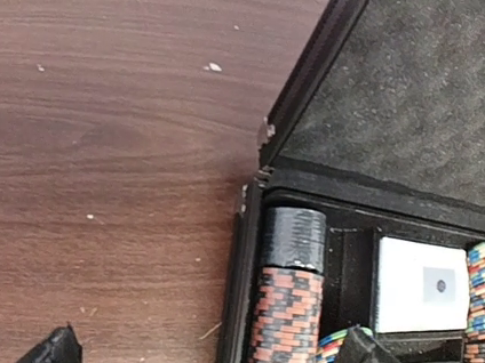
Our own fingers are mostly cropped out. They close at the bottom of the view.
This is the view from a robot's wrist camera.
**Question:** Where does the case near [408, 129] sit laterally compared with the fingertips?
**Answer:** Right 12.1 centimetres.

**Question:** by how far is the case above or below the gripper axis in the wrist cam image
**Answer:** Up 1.3 centimetres.

